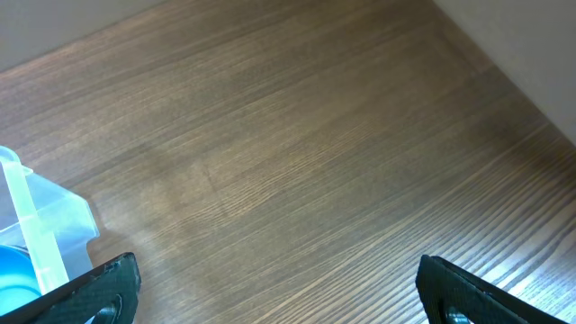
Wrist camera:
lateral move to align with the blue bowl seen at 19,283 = 0.279 meters left
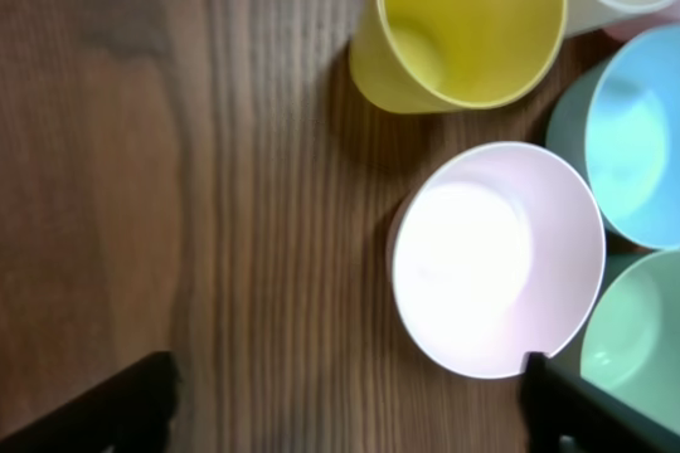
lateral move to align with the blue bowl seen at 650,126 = 0.200 meters right
